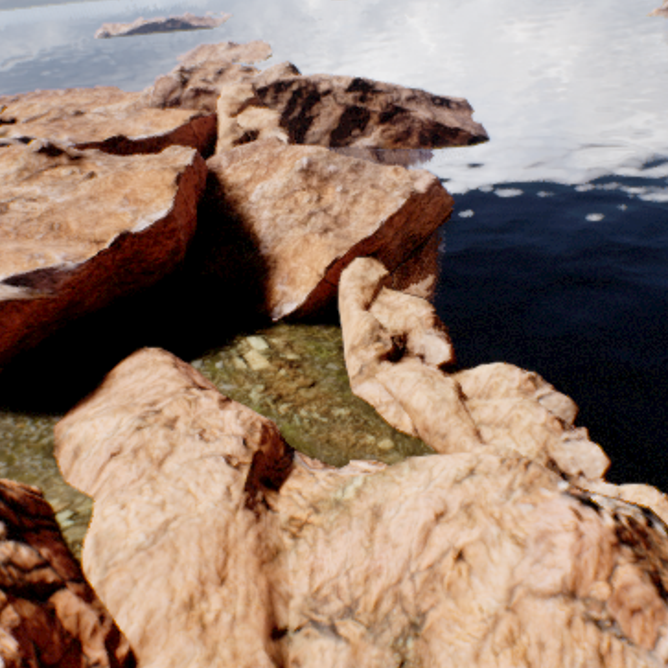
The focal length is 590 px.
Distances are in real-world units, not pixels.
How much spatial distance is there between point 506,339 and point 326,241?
16747 mm

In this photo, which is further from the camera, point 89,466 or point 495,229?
point 495,229

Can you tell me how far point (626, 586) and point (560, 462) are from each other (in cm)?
1300

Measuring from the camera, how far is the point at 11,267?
3585cm

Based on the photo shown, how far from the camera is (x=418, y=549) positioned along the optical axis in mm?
23588

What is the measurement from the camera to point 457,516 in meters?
23.7

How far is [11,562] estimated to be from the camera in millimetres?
20794

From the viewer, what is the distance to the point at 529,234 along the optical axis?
203 ft

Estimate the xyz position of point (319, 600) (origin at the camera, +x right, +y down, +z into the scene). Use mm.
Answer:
(-606, 9791, 23849)

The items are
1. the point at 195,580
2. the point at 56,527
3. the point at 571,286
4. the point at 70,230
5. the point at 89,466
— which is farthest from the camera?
the point at 571,286

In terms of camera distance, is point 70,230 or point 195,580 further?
point 70,230

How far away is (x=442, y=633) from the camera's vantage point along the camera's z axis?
21.9 metres

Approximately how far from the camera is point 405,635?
72.6 feet

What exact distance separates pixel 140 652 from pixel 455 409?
21.1 meters

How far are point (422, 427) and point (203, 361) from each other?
50.5ft

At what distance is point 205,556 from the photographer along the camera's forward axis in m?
24.2

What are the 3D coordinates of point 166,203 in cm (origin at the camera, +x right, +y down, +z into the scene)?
(-1333, -1058, 4530)

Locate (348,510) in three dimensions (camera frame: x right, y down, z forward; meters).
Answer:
(0.58, 7.26, 26.43)

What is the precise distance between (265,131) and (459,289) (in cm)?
3845

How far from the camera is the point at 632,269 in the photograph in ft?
181

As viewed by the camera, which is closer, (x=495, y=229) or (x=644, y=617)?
(x=644, y=617)

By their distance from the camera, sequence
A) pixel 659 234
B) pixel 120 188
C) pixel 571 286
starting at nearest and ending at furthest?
pixel 120 188
pixel 571 286
pixel 659 234

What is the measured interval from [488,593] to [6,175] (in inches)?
2184
